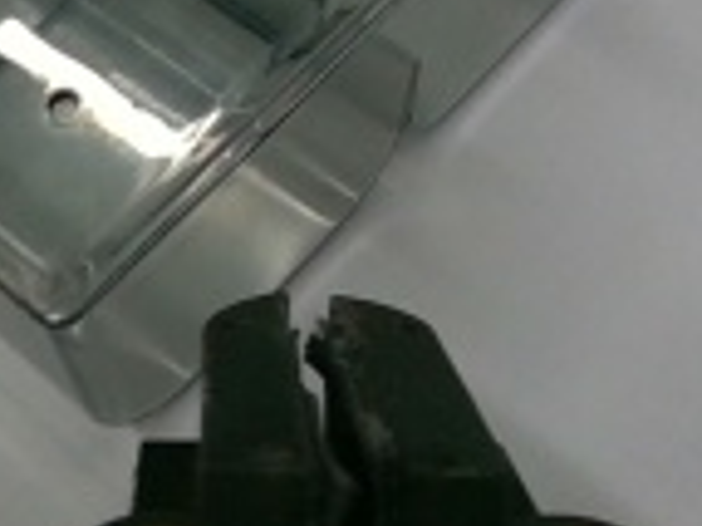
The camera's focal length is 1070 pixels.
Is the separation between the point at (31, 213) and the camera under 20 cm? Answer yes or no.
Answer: Yes.
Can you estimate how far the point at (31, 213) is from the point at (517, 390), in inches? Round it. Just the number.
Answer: 3
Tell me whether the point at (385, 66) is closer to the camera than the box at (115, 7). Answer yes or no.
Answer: Yes.
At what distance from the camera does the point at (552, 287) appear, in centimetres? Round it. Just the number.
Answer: 16
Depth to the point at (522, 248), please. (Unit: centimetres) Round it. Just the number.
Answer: 16
